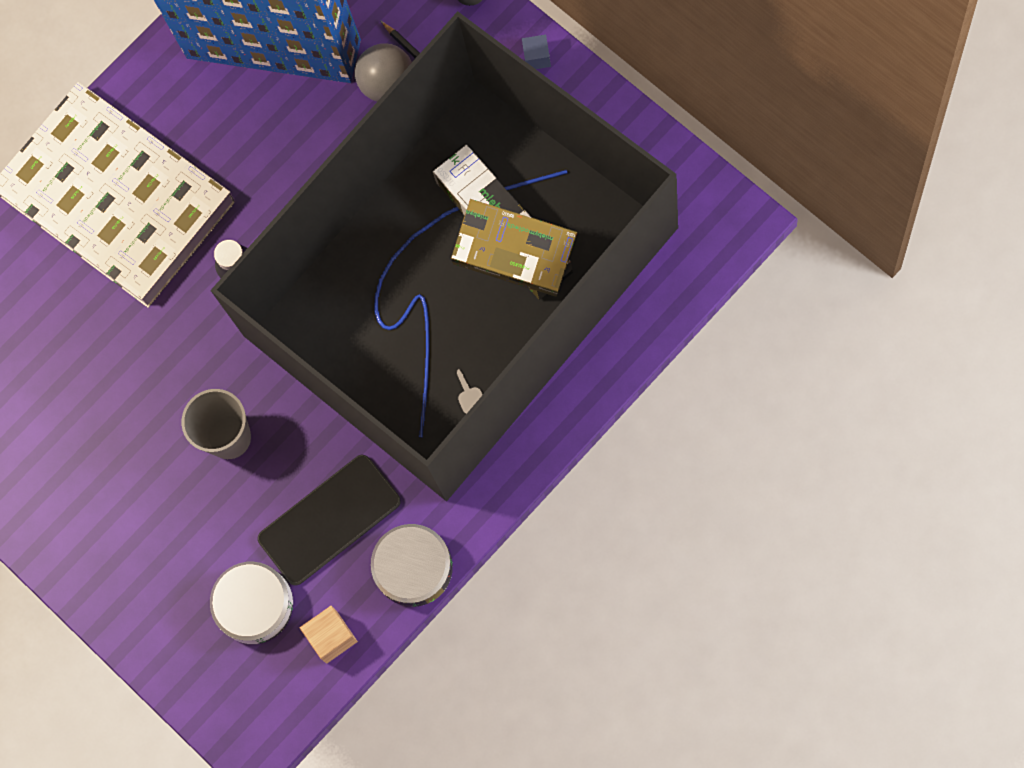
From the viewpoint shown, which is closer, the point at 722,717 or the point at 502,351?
the point at 502,351

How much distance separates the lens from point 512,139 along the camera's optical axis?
7.969ft

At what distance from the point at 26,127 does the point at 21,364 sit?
1.025 meters

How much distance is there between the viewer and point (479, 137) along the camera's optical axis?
7.982ft

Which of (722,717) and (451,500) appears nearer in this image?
(451,500)

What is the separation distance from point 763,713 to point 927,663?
9.47 inches

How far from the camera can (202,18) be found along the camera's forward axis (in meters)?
2.364

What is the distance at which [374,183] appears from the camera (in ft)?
7.902

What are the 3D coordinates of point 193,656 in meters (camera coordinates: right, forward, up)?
(-0.343, 2.308, -0.293)

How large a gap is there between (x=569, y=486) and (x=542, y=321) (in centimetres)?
78.2

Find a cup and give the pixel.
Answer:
(216, 424)

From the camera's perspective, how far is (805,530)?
3072 millimetres

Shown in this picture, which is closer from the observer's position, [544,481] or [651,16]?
[544,481]

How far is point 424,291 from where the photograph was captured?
7.843ft

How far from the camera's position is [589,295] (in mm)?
2255

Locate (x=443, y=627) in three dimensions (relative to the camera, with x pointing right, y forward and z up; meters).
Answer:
(-0.098, 3.080, -0.350)

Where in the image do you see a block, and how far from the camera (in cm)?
(328, 634), 226.0 cm

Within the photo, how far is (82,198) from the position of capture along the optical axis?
242.4cm

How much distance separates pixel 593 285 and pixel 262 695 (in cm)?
56.2
